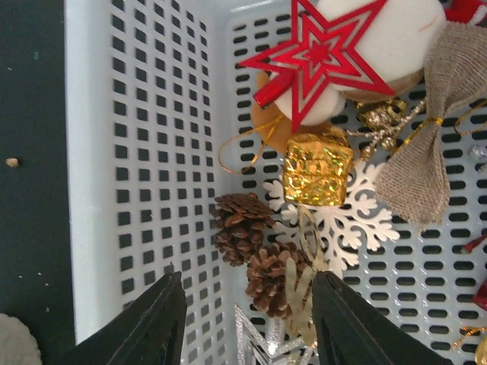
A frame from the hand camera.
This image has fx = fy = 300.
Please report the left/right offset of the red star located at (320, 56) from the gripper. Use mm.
Something like 42 mm to the right.
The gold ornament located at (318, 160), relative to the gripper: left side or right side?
It's right for the gold ornament located at (318, 160).
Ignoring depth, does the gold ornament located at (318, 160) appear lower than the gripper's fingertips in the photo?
No.
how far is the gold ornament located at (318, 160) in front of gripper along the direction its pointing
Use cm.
Around 7.6 cm to go.
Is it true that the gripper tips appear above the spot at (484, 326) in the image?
Yes.
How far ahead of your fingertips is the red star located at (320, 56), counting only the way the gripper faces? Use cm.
It's 11.8 cm.
